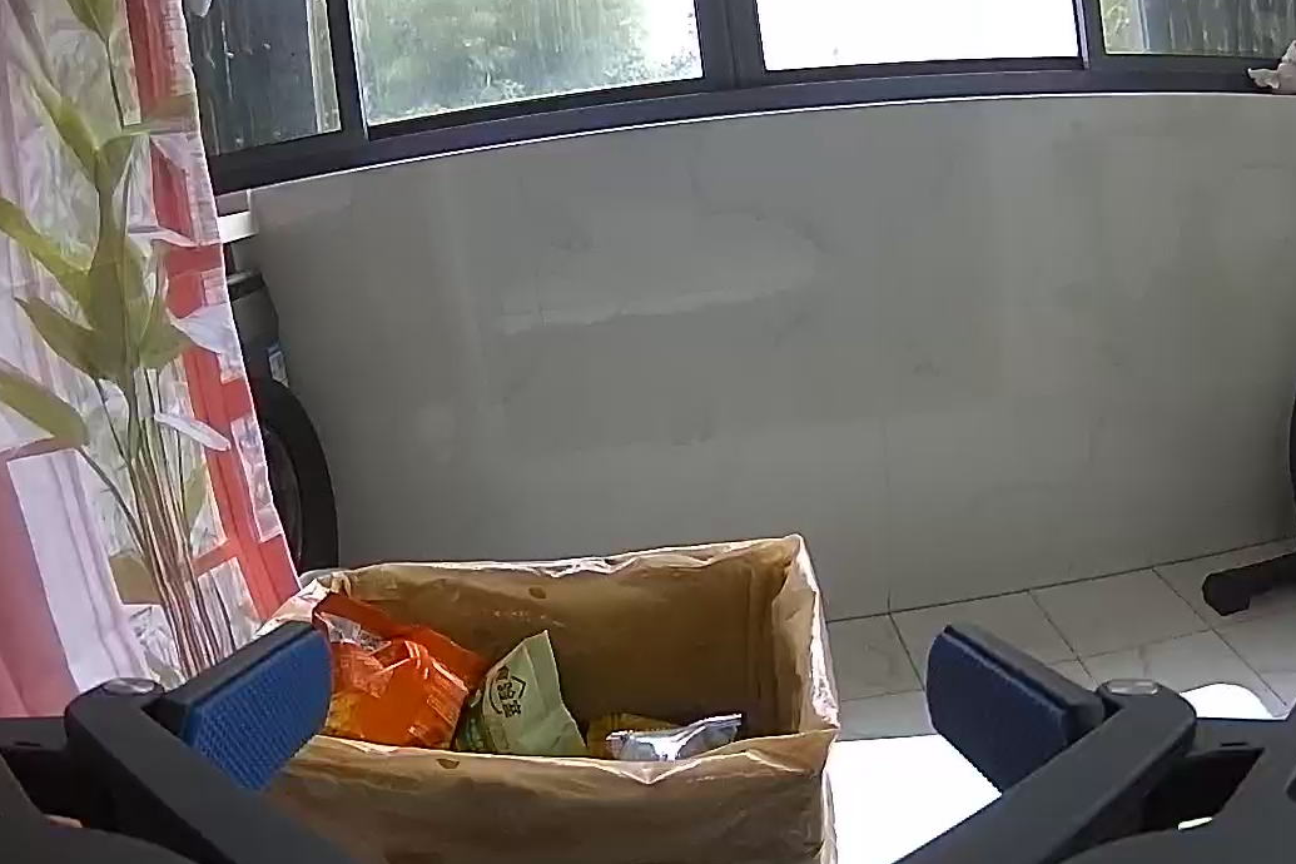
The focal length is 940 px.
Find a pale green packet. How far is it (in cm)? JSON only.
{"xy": [526, 698], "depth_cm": 48.3}
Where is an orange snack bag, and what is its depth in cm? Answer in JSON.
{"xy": [395, 685], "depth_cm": 44.1}
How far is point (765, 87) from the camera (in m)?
1.631
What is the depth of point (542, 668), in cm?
49.1
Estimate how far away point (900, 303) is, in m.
1.609
